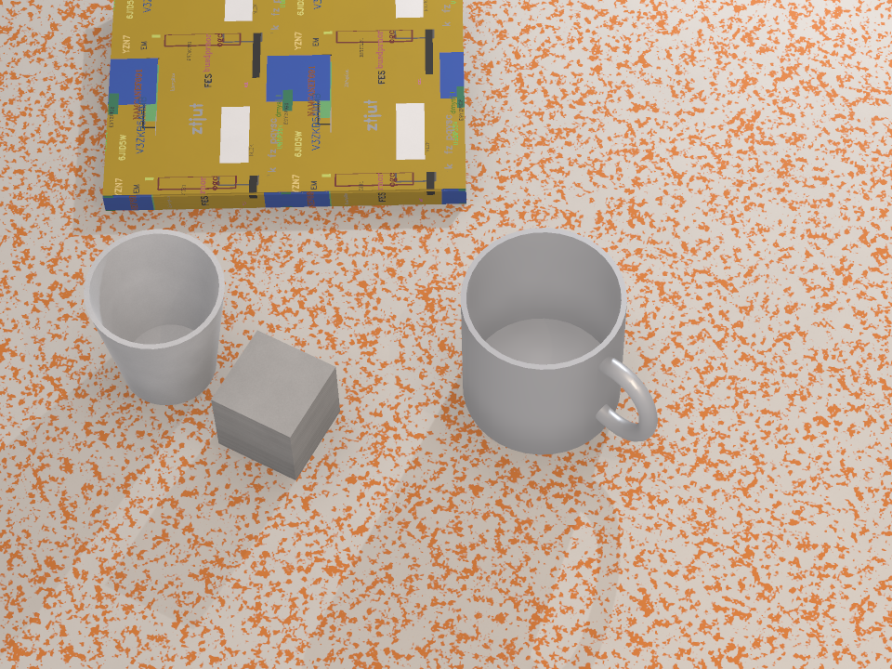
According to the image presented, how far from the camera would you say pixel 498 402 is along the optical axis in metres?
1.536

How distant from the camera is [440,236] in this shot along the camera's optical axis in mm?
1645

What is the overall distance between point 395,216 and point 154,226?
139 millimetres

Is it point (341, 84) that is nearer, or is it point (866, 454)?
point (866, 454)

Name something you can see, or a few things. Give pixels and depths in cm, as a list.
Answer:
- mug [547,322]: 160.9 cm
- block [276,404]: 153.3 cm

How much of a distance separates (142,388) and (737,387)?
329 mm

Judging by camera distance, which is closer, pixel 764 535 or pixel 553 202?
pixel 764 535

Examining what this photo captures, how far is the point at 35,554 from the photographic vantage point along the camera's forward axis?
1.545 metres

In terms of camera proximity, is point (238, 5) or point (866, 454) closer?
point (866, 454)

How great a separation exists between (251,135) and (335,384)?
0.187m

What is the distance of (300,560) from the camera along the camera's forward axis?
1.540 metres

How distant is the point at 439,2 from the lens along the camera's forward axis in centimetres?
171.2

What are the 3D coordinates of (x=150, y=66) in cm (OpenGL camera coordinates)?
(-17.4, 15.9, -169.2)

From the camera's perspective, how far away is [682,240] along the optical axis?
5.383ft

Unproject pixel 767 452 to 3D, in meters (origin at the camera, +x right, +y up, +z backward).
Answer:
(0.177, -0.065, -1.569)

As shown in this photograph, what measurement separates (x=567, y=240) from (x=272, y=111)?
230 millimetres

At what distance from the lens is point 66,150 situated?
66.14 inches

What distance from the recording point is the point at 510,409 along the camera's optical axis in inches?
60.42
